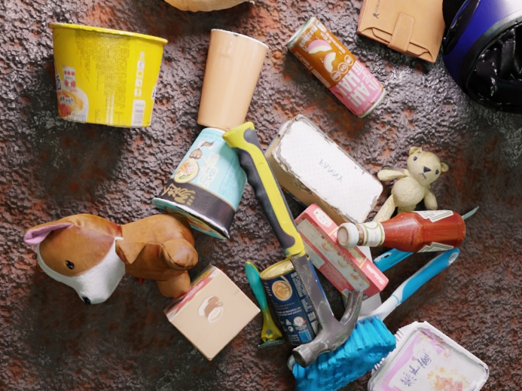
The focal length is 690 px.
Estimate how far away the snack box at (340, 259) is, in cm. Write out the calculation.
Opposite edges: (300, 214), (378, 294)
Real size ≈ 15.7 cm
Size in the image = √((378 - 300)² + (294 - 214)²) = 112 px
Distance from the camera = focal length · real size / size in the image = 690 · 15.7 / 112 = 96.7 cm
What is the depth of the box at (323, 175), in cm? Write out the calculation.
Opposite edges: (274, 137), (367, 218)
Real size ≈ 17.3 cm
Size in the image = √((367 - 274)² + (218 - 137)²) = 123 px
Distance from the camera = focal length · real size / size in the image = 690 · 17.3 / 123 = 97.0 cm
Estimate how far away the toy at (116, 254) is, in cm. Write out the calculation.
Opposite edges: (23, 241), (194, 241)
Real size ≈ 21.3 cm
Size in the image = 194 - 23 = 171 px
Distance from the camera = focal length · real size / size in the image = 690 · 21.3 / 171 = 85.9 cm
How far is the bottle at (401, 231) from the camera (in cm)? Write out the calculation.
Opposite edges: (337, 236), (465, 229)
Real size ≈ 18.1 cm
Size in the image = √((465 - 337)² + (236 - 229)²) = 128 px
Distance from the camera = focal length · real size / size in the image = 690 · 18.1 / 128 = 97.6 cm
